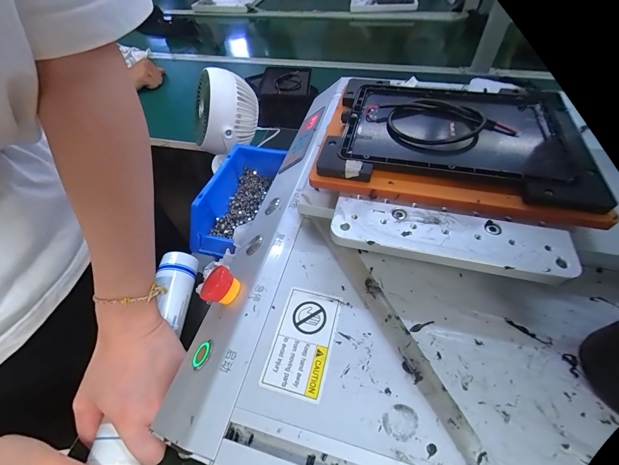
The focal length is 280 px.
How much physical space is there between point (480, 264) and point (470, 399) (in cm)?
7.8

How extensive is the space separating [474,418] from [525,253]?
0.326ft

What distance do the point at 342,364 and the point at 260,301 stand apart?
72 millimetres

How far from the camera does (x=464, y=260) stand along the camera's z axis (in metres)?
0.17

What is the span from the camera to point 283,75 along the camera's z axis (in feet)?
2.37

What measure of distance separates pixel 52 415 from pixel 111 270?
21.9 cm

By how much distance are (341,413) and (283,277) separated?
0.315 ft

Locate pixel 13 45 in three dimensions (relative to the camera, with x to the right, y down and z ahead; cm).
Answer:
(-16.5, -10.4, 15.6)

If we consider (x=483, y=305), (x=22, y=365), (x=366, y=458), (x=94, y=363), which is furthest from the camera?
(x=22, y=365)

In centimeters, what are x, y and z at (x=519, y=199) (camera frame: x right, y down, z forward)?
(13.8, -2.2, 18.4)

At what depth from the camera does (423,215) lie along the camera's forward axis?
191 mm

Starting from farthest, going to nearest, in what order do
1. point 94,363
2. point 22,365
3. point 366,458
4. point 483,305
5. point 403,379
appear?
point 22,365, point 94,363, point 483,305, point 403,379, point 366,458

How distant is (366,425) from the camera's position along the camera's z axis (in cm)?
15.6

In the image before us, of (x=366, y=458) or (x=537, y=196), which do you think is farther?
(x=537, y=196)

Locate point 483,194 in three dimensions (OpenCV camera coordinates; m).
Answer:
(0.117, -0.025, 0.189)

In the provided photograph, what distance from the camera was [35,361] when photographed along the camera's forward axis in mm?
321

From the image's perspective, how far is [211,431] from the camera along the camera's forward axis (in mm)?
159

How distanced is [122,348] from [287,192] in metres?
0.21

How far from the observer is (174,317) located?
32.3 centimetres

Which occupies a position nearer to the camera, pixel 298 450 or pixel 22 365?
pixel 298 450

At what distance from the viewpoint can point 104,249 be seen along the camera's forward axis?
24.0cm

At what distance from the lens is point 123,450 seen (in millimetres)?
243

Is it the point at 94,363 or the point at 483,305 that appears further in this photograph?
the point at 94,363
